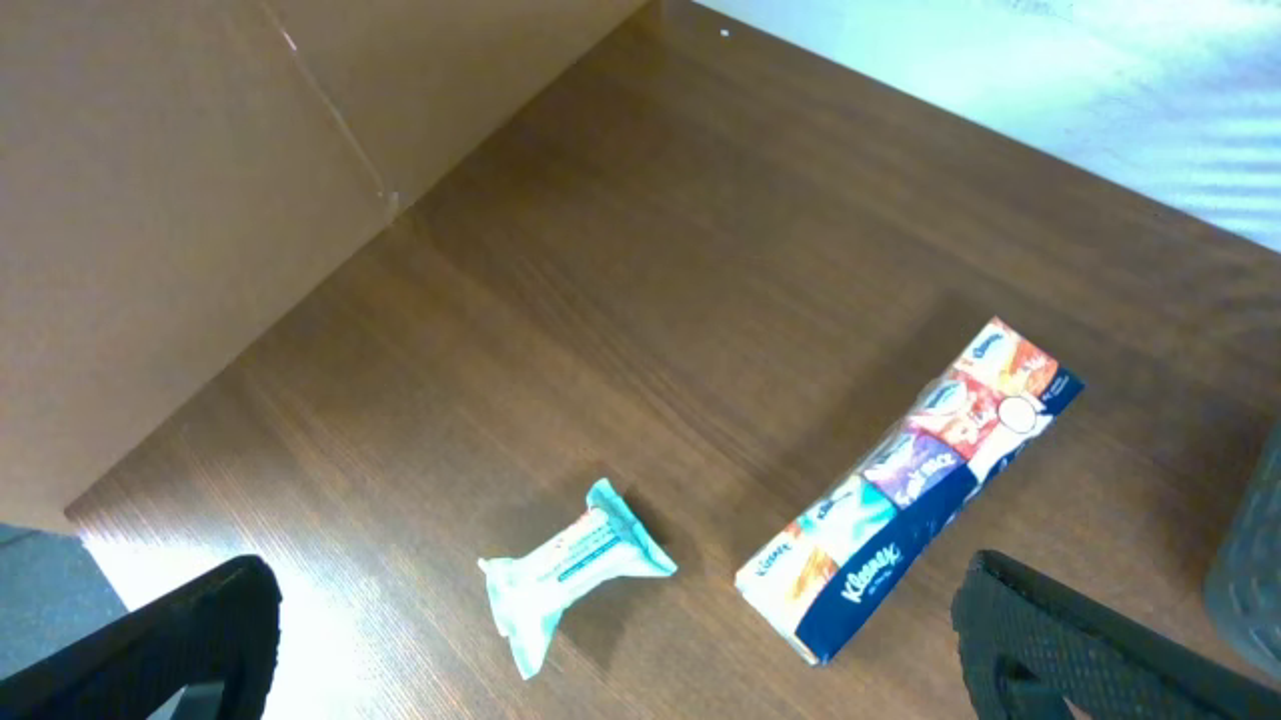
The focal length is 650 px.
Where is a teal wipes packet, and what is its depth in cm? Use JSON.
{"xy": [603, 549], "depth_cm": 43.7}
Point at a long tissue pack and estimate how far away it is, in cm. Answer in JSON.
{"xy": [825, 571], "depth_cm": 40.3}
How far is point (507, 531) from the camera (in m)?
0.498
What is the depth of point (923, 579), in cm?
44.8
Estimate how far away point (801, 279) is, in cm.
56.8
